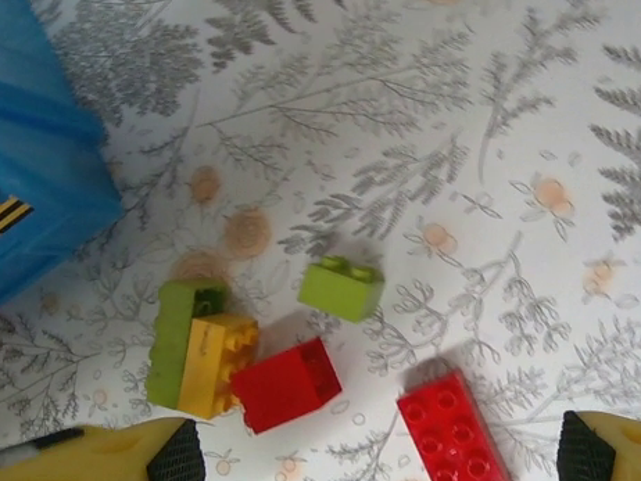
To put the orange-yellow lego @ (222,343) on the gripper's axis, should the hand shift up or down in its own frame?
down
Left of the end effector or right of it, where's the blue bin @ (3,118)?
left
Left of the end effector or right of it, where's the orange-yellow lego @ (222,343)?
left
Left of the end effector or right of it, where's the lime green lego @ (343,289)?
left
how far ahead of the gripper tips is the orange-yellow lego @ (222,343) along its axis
roughly 14.9 centimeters
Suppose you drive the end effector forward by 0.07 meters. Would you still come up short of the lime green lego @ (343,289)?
yes
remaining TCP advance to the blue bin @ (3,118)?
roughly 18.8 centimeters
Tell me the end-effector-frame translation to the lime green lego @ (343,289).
1.4 centimeters left, 5.8 centimeters down, 14.6 centimeters forward
